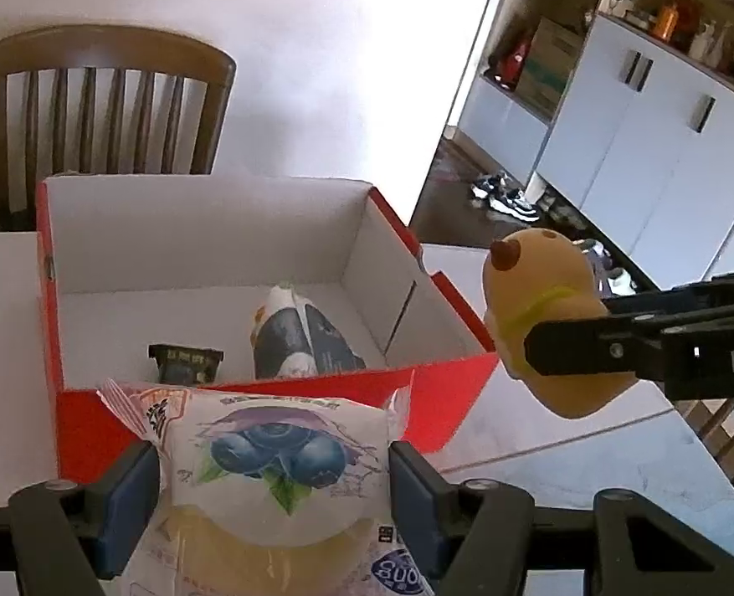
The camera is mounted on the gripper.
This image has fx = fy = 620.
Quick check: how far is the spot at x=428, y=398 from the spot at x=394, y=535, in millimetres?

Roughly 279 millimetres in a straight line.

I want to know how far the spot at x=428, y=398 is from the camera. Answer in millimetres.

The depth is 400 millimetres.

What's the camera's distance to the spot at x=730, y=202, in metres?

It's roughly 1.946 metres from the lens.

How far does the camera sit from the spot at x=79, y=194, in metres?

About 0.421 metres.

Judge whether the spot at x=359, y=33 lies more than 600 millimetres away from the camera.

Yes.

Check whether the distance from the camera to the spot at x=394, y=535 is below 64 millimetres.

No.

